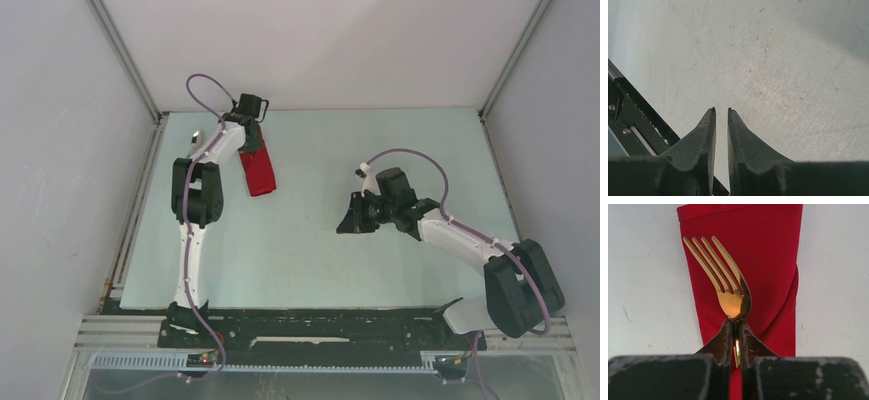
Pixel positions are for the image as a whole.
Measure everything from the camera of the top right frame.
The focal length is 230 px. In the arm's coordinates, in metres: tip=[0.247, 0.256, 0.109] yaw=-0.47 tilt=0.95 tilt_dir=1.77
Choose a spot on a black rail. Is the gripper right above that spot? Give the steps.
Black rail: pixel (628, 102)
Going straight down, the gripper lands at: (788, 88)
Gap right in the image ≈ -0.314 m
Gap up in the image ≈ -0.071 m
Image right, in the arm's axes = (cos(yaw), sin(yaw)) = (cos(-0.47), sin(-0.47)) = (0.892, -0.453)
Image up, in the arm's axes = (-sin(yaw), cos(yaw)) = (0.453, 0.892)
Move = gap right × image right + gap up × image up = -0.314 × (0.892, -0.453) + (-0.071) × (0.453, 0.892) = (-0.312, 0.079) m
New position = tip + move = (0.247, 0.256) + (-0.312, 0.079) = (-0.065, 0.335) m
Distance to move = √((-0.312)² + 0.079²) = 0.322 m
Lined up (within 0.02 m)? 0.322 ≥ 0.02, so no
